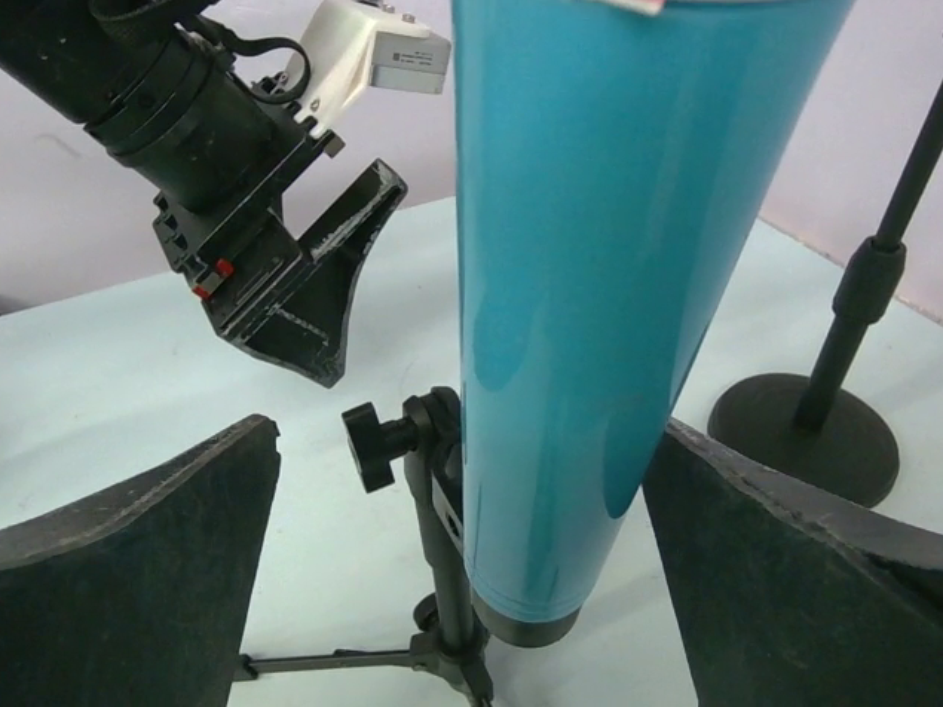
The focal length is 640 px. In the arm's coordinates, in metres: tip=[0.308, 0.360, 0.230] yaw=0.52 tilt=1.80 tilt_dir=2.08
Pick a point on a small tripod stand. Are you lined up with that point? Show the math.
Small tripod stand: pixel (419, 438)
Spot straight below the gripper: (461, 503)
Error right in the picture ≈ -0.011 m
Error up in the picture ≈ 0.020 m
Picture right, in the arm's axes = (cos(yaw), sin(yaw)) = (cos(0.52), sin(0.52)) = (0.868, 0.497)
Picture up, in the arm's axes = (-sin(yaw), cos(yaw)) = (-0.497, 0.868)
Move = error right × picture right + error up × picture up = -0.011 × (0.868, 0.497) + 0.020 × (-0.497, 0.868) = (-0.019, 0.012) m
New position = tip + move = (0.308, 0.360) + (-0.019, 0.012) = (0.289, 0.372) m
Distance to move = √((-0.019)² + 0.012²) = 0.022 m
Lined up (within 0.02 m)? 0.022 ≥ 0.02, so no
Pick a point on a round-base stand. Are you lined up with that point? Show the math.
Round-base stand: pixel (844, 458)
Spot straight below the gripper: (461, 503)
Error right in the picture ≈ 0.223 m
Error up in the picture ≈ 0.157 m
Picture right, in the arm's axes = (cos(yaw), sin(yaw)) = (cos(0.52), sin(0.52)) = (0.868, 0.497)
Picture up, in the arm's axes = (-sin(yaw), cos(yaw)) = (-0.497, 0.868)
Move = error right × picture right + error up × picture up = 0.223 × (0.868, 0.497) + 0.157 × (-0.497, 0.868) = (0.116, 0.247) m
New position = tip + move = (0.308, 0.360) + (0.116, 0.247) = (0.424, 0.607) m
Distance to move = √(0.116² + 0.247²) = 0.273 m
Lined up (within 0.02 m)? 0.273 ≥ 0.02, so no
